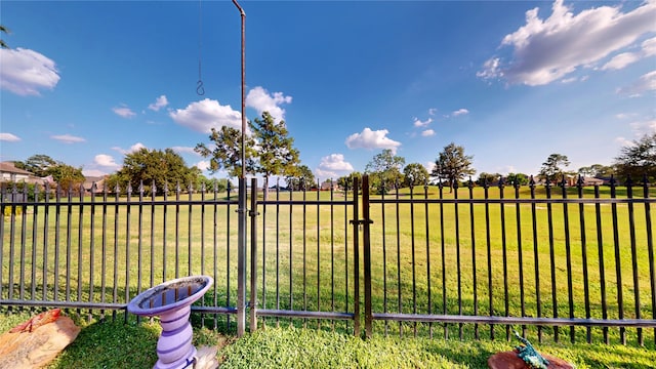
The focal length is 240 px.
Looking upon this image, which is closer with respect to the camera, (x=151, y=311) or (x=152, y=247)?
(x=151, y=311)

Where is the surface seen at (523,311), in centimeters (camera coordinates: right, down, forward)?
(207, 134, 249)

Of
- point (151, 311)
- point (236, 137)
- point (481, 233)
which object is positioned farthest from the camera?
point (236, 137)

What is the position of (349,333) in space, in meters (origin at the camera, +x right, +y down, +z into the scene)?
(0.24, 1.74, 2.74)

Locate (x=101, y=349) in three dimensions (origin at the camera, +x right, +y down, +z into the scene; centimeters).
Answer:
(-241, 175, 250)

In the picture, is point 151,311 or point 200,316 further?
point 200,316

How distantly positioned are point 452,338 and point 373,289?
61.3 inches

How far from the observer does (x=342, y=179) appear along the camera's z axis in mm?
3195

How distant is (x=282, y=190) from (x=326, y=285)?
193cm

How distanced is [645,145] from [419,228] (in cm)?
3297

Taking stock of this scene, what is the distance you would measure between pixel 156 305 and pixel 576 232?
12093mm

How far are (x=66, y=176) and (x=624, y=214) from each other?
208 feet

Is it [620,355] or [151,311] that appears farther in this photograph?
[620,355]

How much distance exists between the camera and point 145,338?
2.65 meters

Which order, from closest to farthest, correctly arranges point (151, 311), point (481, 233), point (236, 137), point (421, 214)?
1. point (151, 311)
2. point (481, 233)
3. point (421, 214)
4. point (236, 137)

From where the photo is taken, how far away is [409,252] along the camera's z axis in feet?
20.2

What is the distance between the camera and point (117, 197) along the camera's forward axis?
2951 mm

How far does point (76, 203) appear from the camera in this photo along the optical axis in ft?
9.45

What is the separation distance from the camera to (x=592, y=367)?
2.24 m

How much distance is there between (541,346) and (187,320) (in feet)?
11.9

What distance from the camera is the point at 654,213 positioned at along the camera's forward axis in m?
13.3

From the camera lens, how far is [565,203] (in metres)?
2.52

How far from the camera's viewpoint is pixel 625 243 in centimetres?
682
